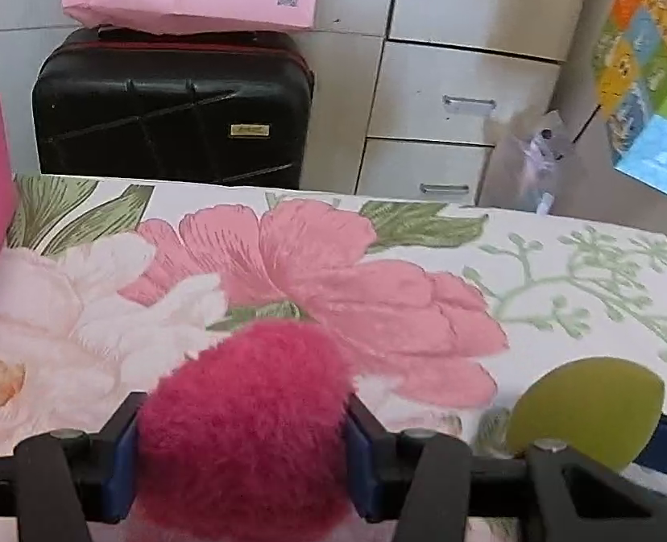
- Determine whether point (633,342) or point (258,393) is closer to the camera. Use a full sentence.
- For point (633,342) versus point (258,393), closer to the camera is point (258,393).
- From the camera's viewpoint, is point (113,395) closer in than point (334,182)? Answer yes or no.
- Yes
- Estimate how far from the lens point (257,151) is. Use a full sentence.
- Point (257,151) is at a depth of 73.6 cm.
- How far away does point (98,386) sit from the point where this was shot? Use a full sentence.
- In this image, the depth of point (98,386) is roughly 20.2 cm.
- How far into the scene is point (64,212), counting from the camera? Use a full sentence.
- From the look of it, point (64,212) is 26.4 cm from the camera.
- Tell me how far it is between point (113,395) and point (258,393). Use a full sentence.
- As the crow flies, point (113,395) to point (258,393) is 9.3 cm.
